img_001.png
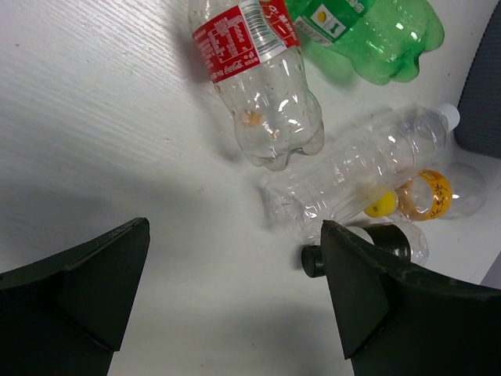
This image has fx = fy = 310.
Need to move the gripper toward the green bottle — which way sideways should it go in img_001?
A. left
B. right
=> B. right
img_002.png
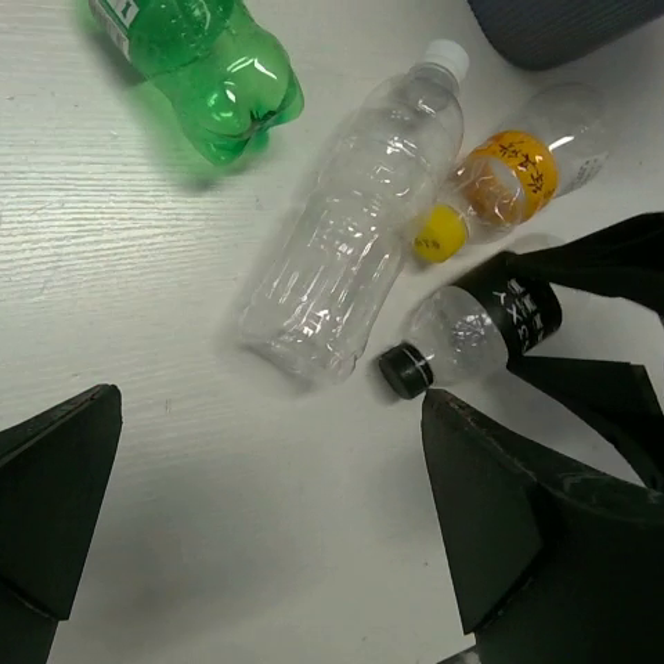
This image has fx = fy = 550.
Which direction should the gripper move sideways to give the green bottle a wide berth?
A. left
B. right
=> B. right
